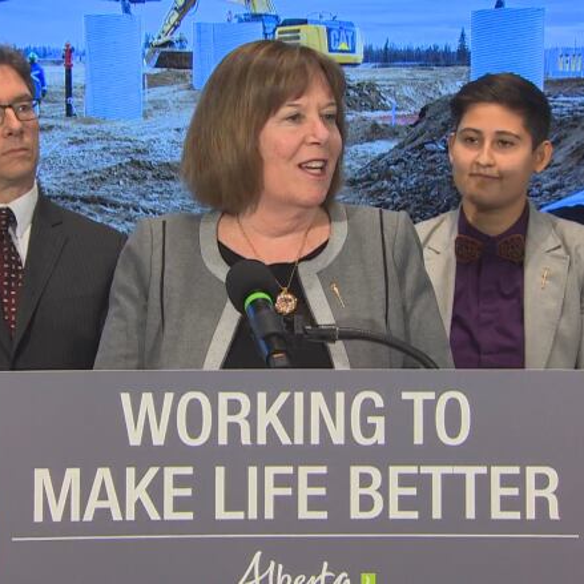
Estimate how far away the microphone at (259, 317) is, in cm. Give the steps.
Edge pixels: (236, 262), (289, 364)
True size across the line of sight ≈ 14.9 cm
Apparent size = √((289 − 236)² + (364 − 262)²) = 115 px
Focal length ≈ 2160 px
Distance from the camera = focal length × true size ÷ apparent size = 2160 × 14.9 ÷ 115 = 279.9 cm
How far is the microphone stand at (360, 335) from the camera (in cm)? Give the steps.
Edge pixels: (297, 331), (439, 366)
True size across the line of sight ≈ 18.7 cm
Apparent size = √((439 − 297)² + (366 − 331)²) = 146 px
Distance from the camera = focal length × true size ÷ apparent size = 2160 × 18.7 ÷ 146 = 276.7 cm
